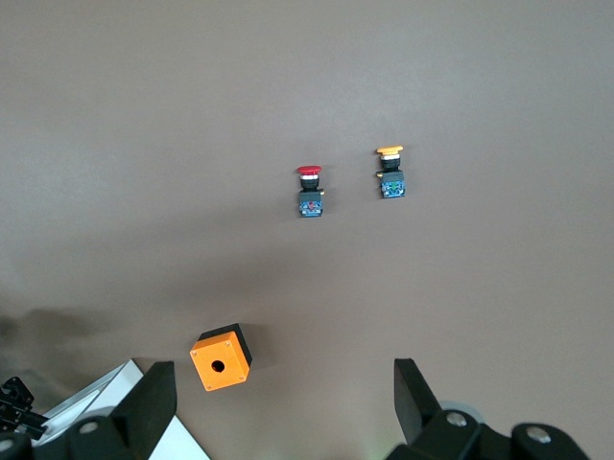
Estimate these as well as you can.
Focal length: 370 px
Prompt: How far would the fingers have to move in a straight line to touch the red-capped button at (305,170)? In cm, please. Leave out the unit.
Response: 43.6

